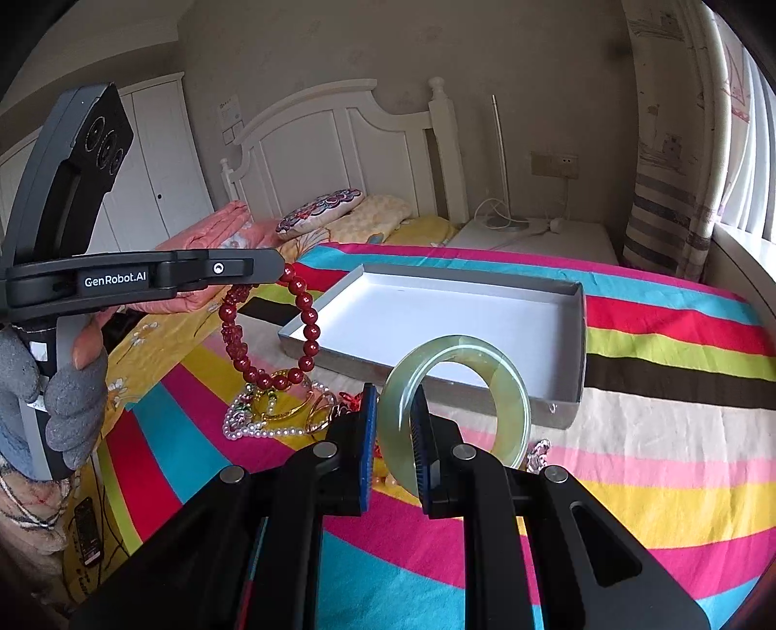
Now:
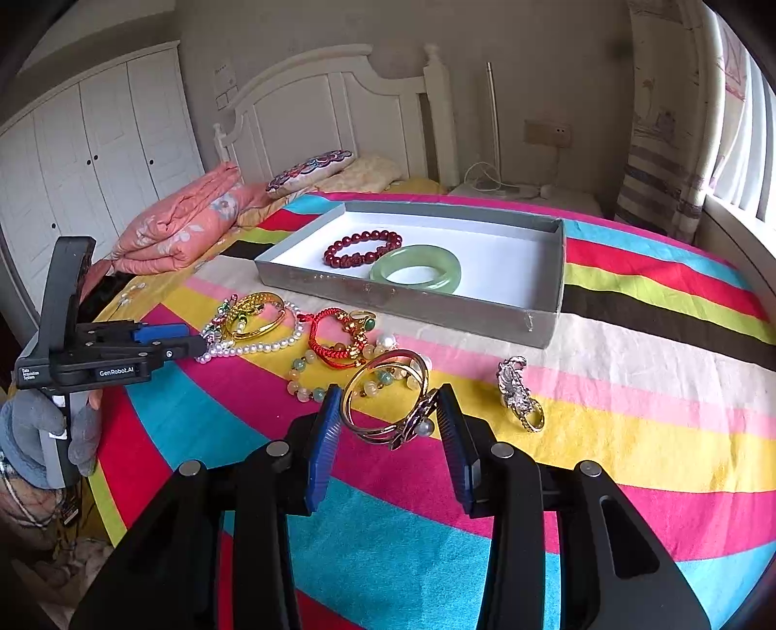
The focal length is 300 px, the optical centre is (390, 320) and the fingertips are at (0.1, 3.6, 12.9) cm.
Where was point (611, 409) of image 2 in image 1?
[624, 481]
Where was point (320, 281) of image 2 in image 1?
[346, 360]
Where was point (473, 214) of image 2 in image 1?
[491, 277]
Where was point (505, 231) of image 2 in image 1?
[524, 295]
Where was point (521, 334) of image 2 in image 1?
[545, 416]
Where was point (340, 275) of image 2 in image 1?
[369, 363]
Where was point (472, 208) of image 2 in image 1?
[489, 268]
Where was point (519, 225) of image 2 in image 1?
[537, 289]
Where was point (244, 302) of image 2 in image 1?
[271, 378]
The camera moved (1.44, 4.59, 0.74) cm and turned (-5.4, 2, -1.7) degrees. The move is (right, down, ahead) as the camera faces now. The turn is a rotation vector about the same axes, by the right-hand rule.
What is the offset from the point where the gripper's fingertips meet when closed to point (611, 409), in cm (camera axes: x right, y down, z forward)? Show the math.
In image 1: (624, 481)
Lens distortion: too large to triangulate
Estimated depth ≈ 13.8 cm
Right of the camera ≈ 13.3 cm
Down from the camera ≈ 5.4 cm
Offset = (right, down, depth) - fingertips = (13.3, 5.4, 13.8) - (0.1, 3.6, 12.9) = (13.2, 1.8, 0.9) cm
If I closed now, would that point be between the fingertips? no
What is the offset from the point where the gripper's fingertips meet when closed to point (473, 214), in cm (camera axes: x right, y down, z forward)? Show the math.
In image 1: (491, 277)
Lens distortion: too large to triangulate
Estimated depth ≈ 31.9 cm
Right of the camera ≈ 9.6 cm
Down from the camera ≈ -12.2 cm
Offset = (right, down, depth) - fingertips = (9.6, -12.2, 31.9) - (0.1, 3.6, 12.9) = (9.5, -15.8, 19.0) cm
If I closed now, would that point be between the fingertips? no
